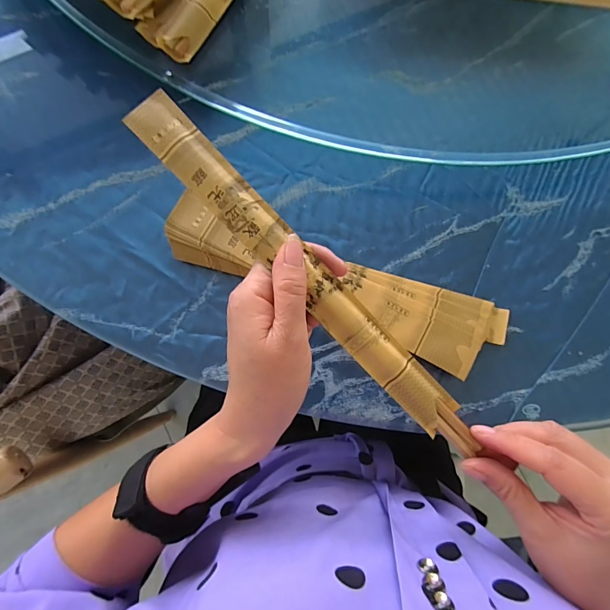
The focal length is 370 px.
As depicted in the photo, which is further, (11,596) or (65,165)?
(65,165)

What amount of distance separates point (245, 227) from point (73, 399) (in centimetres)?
41.8

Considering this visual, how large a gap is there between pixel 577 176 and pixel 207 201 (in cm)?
33.7

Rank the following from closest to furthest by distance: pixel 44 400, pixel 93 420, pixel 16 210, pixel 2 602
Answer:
pixel 2 602
pixel 16 210
pixel 44 400
pixel 93 420

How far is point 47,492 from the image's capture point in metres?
0.958

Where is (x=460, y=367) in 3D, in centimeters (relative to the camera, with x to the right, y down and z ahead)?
(12.2, 4.9, 29.2)

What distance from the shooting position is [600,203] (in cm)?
34.2

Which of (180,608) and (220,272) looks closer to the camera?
(180,608)

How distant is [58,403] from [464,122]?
1.876 feet

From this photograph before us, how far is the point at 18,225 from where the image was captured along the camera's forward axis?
30.9 centimetres

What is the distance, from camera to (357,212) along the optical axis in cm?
32.9

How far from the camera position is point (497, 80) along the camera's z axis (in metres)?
0.361

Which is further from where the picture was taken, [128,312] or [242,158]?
[242,158]

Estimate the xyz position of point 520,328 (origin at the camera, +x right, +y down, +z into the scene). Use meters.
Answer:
(0.183, 0.020, 0.317)

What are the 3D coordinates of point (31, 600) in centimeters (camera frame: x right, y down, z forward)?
(-17.0, 18.4, 23.3)

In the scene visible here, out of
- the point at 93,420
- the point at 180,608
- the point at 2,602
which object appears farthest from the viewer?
the point at 93,420

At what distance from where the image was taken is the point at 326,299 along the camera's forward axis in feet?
0.740

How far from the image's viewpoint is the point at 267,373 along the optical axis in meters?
0.206

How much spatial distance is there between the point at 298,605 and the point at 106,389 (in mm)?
436

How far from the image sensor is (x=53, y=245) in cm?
30.5

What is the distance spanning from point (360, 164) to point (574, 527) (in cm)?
30.1

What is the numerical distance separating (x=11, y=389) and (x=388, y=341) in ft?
1.550

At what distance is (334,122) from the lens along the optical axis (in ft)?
1.131
